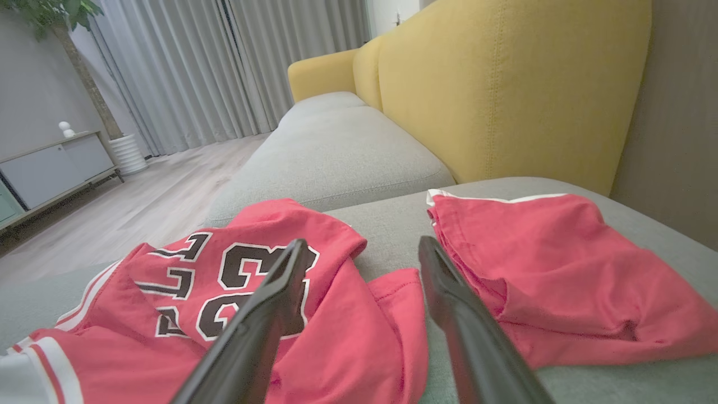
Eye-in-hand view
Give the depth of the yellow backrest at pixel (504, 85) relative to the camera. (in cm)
Around 45.0 centimeters
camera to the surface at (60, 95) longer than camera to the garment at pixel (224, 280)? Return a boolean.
True
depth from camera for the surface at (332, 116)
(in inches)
Around 46.9 inches
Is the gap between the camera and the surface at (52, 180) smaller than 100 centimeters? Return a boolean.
False
